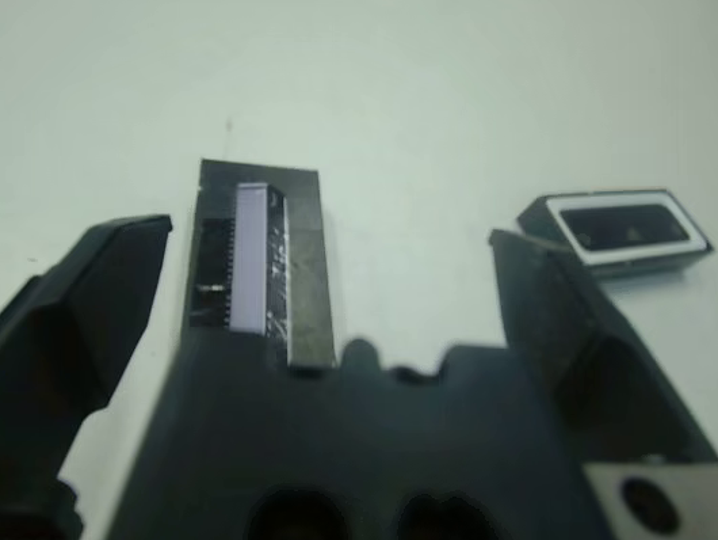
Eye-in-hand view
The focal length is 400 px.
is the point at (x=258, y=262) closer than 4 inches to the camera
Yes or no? no
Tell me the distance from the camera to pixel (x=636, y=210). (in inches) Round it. 9
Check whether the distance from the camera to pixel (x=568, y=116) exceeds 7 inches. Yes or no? yes
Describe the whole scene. A dark gripper reaches in from the bottom of the view over a plain, pale surface. Between its fingers lies a flat, dark rectangular piece with a long, narrow object on it. Off to the right is a small dark box-like item with a light rim around a dark panel.
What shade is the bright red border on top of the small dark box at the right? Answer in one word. White
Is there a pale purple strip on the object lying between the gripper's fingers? Yes, there is
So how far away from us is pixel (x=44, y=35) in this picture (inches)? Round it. 8
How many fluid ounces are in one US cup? 8 fluid ounces
